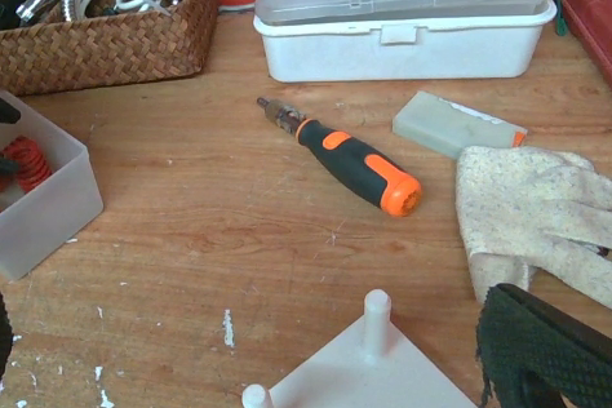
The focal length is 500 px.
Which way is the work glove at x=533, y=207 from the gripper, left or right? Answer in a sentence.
Aligning the TCP with the work glove at x=533, y=207 requires a shift to the right.

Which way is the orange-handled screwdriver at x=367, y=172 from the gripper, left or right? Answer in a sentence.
Aligning the TCP with the orange-handled screwdriver at x=367, y=172 requires a shift to the right.

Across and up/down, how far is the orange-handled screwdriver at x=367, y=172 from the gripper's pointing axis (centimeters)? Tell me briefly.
It's 9.2 cm to the right and 12.2 cm down.

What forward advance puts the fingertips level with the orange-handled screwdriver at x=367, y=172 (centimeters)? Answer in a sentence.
Only counting the approach direction, the orange-handled screwdriver at x=367, y=172 is forward of the fingertip plane by 25.8 cm.

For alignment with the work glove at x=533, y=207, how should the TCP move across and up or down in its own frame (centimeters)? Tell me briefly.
You'd move 20.3 cm to the right and 12.9 cm down.

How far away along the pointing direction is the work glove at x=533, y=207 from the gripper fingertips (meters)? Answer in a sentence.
Ignoring sideways offset, the work glove at x=533, y=207 is ahead of the fingertips along the approach axis by 0.224 m.

